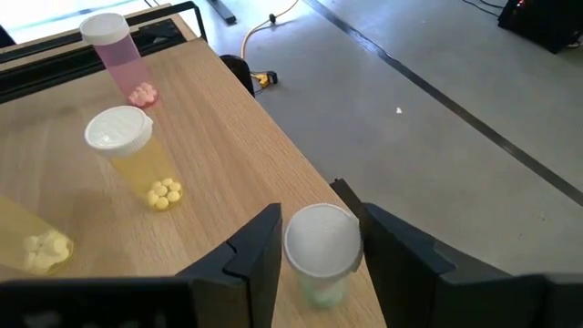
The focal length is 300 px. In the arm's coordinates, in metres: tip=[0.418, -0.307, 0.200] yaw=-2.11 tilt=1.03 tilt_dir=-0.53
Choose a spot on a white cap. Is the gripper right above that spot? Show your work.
White cap: pixel (118, 130)
Where the gripper would land: (325, 214)
Error right in the picture ≈ -0.088 m
Error up in the picture ≈ 0.037 m
Picture right, in the arm's axes = (cos(yaw), sin(yaw)) = (cos(-2.11), sin(-2.11)) = (-0.513, -0.858)
Picture up, in the arm's axes = (-sin(yaw), cos(yaw)) = (0.858, -0.513)
Move = error right × picture right + error up × picture up = -0.088 × (-0.513, -0.858) + 0.037 × (0.858, -0.513) = (0.077, 0.057) m
Target = tip + move = (0.418, -0.307) + (0.077, 0.057) = (0.495, -0.250) m
Distance to move = √(0.077² + 0.057²) = 0.096 m
Lined up (within 0.02 m)? 0.096 ≥ 0.02, so no
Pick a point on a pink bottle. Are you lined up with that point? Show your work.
Pink bottle: pixel (104, 28)
Where the gripper would land: (325, 214)
Error right in the picture ≈ -0.127 m
Error up in the picture ≈ 0.120 m
Picture right, in the arm's axes = (cos(yaw), sin(yaw)) = (cos(-2.11), sin(-2.11)) = (-0.513, -0.858)
Picture up, in the arm's axes = (-sin(yaw), cos(yaw)) = (0.858, -0.513)
Move = error right × picture right + error up × picture up = -0.127 × (-0.513, -0.858) + 0.120 × (0.858, -0.513) = (0.168, 0.047) m
Target = tip + move = (0.418, -0.307) + (0.168, 0.047) = (0.586, -0.260) m
Distance to move = √(0.168² + 0.047²) = 0.174 m
Lined up (within 0.02 m)? 0.174 ≥ 0.02, so no
